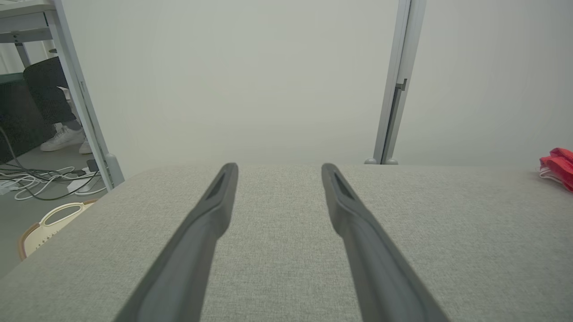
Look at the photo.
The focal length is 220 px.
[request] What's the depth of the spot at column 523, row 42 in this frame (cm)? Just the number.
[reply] 57.2
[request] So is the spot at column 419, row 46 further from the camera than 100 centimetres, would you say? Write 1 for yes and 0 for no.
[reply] 0
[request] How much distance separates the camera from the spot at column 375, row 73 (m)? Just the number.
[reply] 0.645
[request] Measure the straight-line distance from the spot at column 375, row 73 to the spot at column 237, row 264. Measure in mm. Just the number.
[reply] 631
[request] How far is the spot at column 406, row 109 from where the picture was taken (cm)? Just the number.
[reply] 68.6
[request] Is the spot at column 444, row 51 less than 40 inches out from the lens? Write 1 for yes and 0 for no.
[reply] 1
